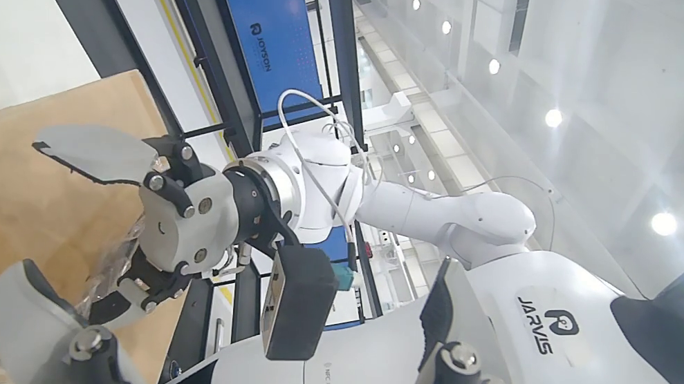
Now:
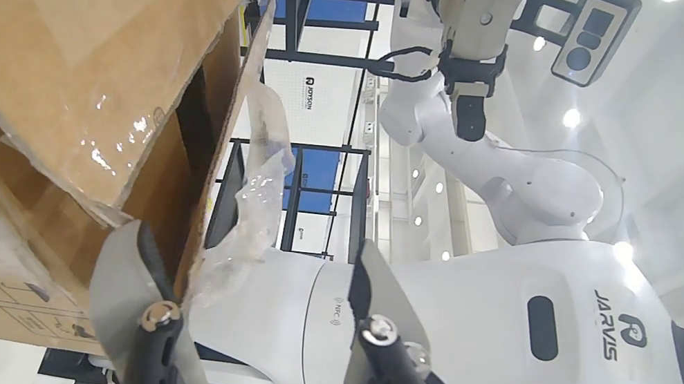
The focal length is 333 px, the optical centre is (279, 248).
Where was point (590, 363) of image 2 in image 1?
[529, 362]
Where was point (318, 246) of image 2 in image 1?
[356, 313]
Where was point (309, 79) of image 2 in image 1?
hidden
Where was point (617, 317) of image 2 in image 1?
[543, 314]
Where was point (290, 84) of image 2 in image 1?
hidden
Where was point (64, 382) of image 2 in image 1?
out of view
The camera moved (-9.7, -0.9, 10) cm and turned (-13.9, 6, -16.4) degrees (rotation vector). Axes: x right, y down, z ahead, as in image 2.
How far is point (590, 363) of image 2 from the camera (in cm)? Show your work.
Same point in image 1: (529, 362)
Lens distortion: too large to triangulate
Estimated depth: about 29.6 cm
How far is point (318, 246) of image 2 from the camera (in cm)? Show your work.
Same point in image 1: (356, 313)
Lens distortion: small
Without the rotation = (356, 313) rotated by (13.9, -6, 16.4) degrees = (310, 245)
Shift in x = 310 - 318 = -8 px, too small to triangulate
Estimated depth: about 430.8 cm
